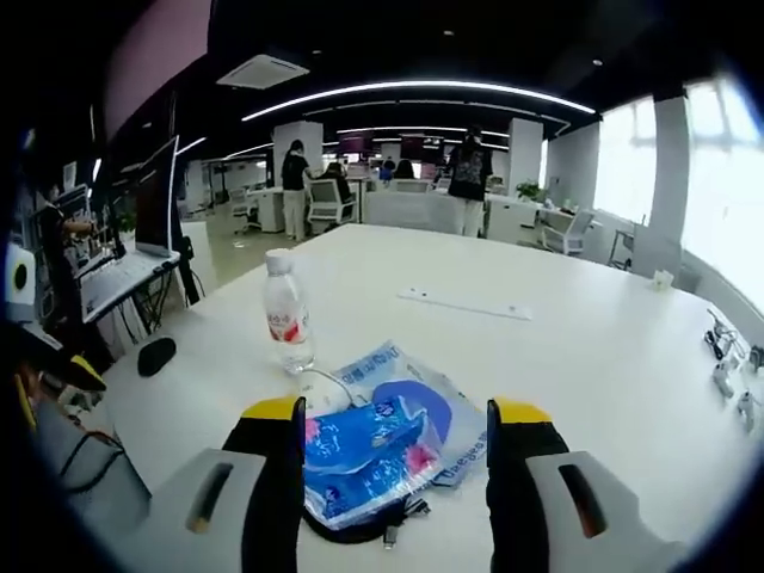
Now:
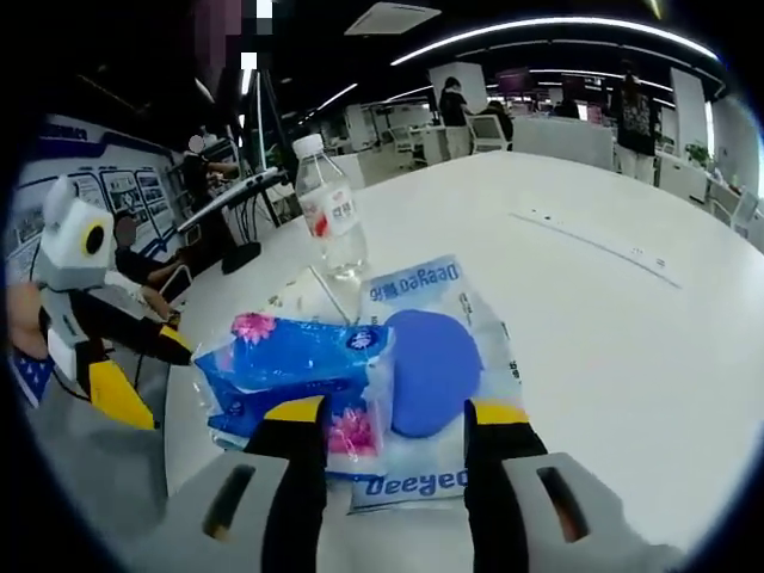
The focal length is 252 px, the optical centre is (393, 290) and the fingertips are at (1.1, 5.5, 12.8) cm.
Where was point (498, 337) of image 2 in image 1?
[444, 383]
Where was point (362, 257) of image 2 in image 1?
[313, 353]
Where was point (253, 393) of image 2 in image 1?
[355, 473]
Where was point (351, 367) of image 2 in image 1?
[404, 424]
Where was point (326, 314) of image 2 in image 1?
[343, 402]
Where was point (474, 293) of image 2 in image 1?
[415, 361]
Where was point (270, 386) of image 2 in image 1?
[371, 457]
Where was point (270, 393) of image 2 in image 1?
[368, 465]
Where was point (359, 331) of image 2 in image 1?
[381, 404]
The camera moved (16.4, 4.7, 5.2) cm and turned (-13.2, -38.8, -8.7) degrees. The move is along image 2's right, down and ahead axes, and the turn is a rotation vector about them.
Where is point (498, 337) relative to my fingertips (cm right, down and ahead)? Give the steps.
Match in image 1: (444, 383)
Lens distortion: small
Without the rotation = (444, 383) rotated by (13.2, 38.8, 8.7) degrees = (658, 372)
Shift in x = 658 - 498 = 160 px
Pixels from centre = 658 - 393 = 265 px
Depth = (focal length * move right - pixels from centre * move ahead) / shift = (252 * 16.4 - 265 * 5.2) / 160 = (4132.8 - 1378) / 160 = 2754.8 / 160 = 17.2 cm
Right of the camera ~ 7.7 cm
Down from the camera ~ 3.4 cm
From the fingertips = (right, down, depth) - fingertips = (7.7, 3.4, 17.2) - (1.1, 5.5, 12.8) = (6.6, -2.1, 4.4) cm
Is that point where the fingertips would close? no
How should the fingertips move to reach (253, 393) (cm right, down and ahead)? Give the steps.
Match in image 1: (355, 473)
Lens distortion: noticeable, but triangulation still works here
Without the rotation = (355, 473) rotated by (13.2, 38.8, 8.7) degrees = (508, 413)
Shift in x = 508 - 253 = 255 px
Pixels from centre = 508 - 393 = 115 px
Depth = (focal length * move right - pixels from centre * move ahead) / shift = (252 * 16.4 - 115 * 5.2) / 255 = (4132.8 - 598) / 255 = 3534.8 / 255 = 13.9 cm
Right of the camera ~ -9.3 cm
Down from the camera ~ 6.8 cm
From the fingertips = (right, down, depth) - fingertips = (-9.3, 6.8, 13.9) - (1.1, 5.5, 12.8) = (-10.4, 1.3, 1.1) cm
Is that point where the fingertips would close? no
